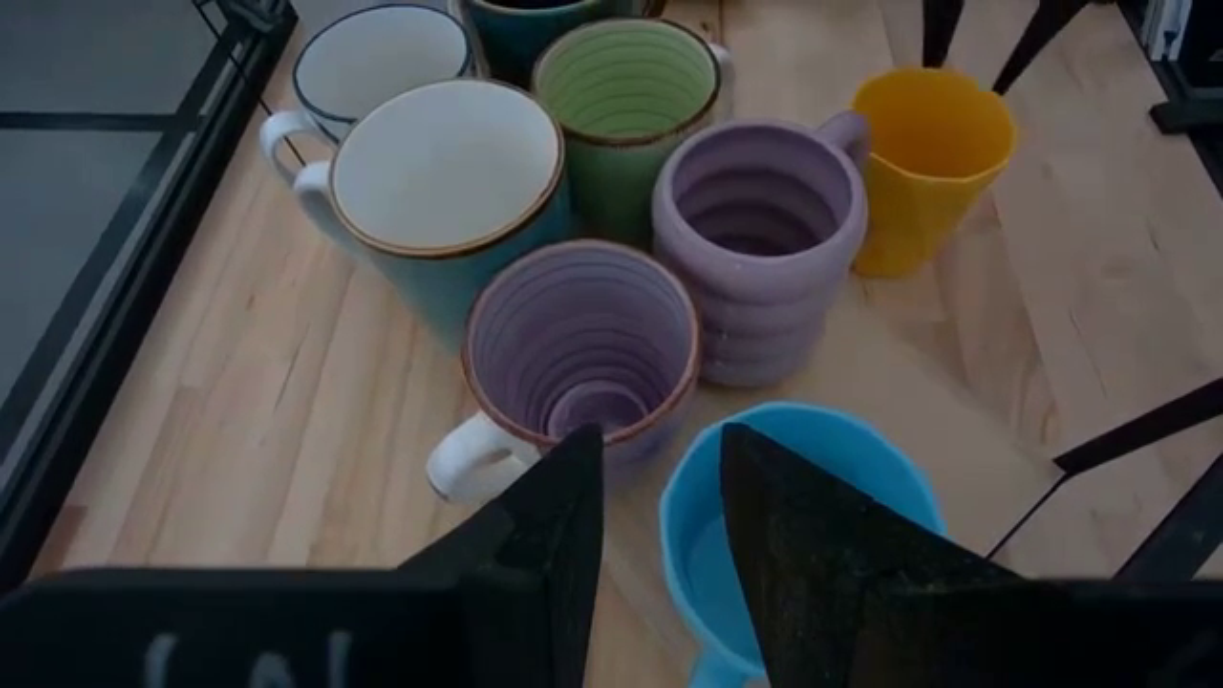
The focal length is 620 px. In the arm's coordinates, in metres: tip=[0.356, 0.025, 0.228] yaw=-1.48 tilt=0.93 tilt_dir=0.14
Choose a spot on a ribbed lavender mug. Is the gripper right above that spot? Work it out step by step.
Ribbed lavender mug: at (757, 190)
Spot straight below the gripper: (671, 580)
Error right in the image ≈ 0.047 m
Error up in the image ≈ 0.168 m
Image right, in the arm's axes = (cos(yaw), sin(yaw)) = (cos(-1.48), sin(-1.48)) = (0.091, -0.996)
Image up, in the arm's axes = (-sin(yaw), cos(yaw)) = (0.996, 0.091)
Move = error right × image right + error up × image up = 0.047 × (0.091, -0.996) + 0.168 × (0.996, 0.091) = (0.172, -0.032) m
Goal = tip + move = (0.356, 0.025) + (0.172, -0.032) = (0.528, -0.007) m
Length of the move = √(0.172² + (-0.032)²) = 0.175 m
Lined up (within 0.02 m)? 0.175 ≥ 0.02, so no
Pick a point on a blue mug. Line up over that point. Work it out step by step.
Blue mug: at (826, 436)
Spot straight below the gripper: (671, 580)
Error right in the image ≈ 0.056 m
Error up in the image ≈ 0.047 m
Image right, in the arm's axes = (cos(yaw), sin(yaw)) = (cos(-1.48), sin(-1.48)) = (0.091, -0.996)
Image up, in the arm's axes = (-sin(yaw), cos(yaw)) = (0.996, 0.091)
Move = error right × image right + error up × image up = 0.056 × (0.091, -0.996) + 0.047 × (0.996, 0.091) = (0.052, -0.051) m
Goal = tip + move = (0.356, 0.025) + (0.052, -0.051) = (0.408, -0.026) m
Length of the move = √(0.052² + (-0.051)²) = 0.073 m
Lined up before the move (within 0.02 m)? 0.073 ≥ 0.02, so no
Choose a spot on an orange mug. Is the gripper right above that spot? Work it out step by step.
Orange mug: at (941, 121)
Spot straight below the gripper: (671, 580)
Error right in the image ≈ 0.174 m
Error up in the image ≈ 0.269 m
Image right, in the arm's axes = (cos(yaw), sin(yaw)) = (cos(-1.48), sin(-1.48)) = (0.091, -0.996)
Image up, in the arm's axes = (-sin(yaw), cos(yaw)) = (0.996, 0.091)
Move = error right × image right + error up × image up = 0.174 × (0.091, -0.996) + 0.269 × (0.996, 0.091) = (0.284, -0.149) m
Goal = tip + move = (0.356, 0.025) + (0.284, -0.149) = (0.640, -0.124) m
Length of the move = √(0.284² + (-0.149)²) = 0.321 m
Lined up (within 0.02 m)? 0.321 ≥ 0.02, so no
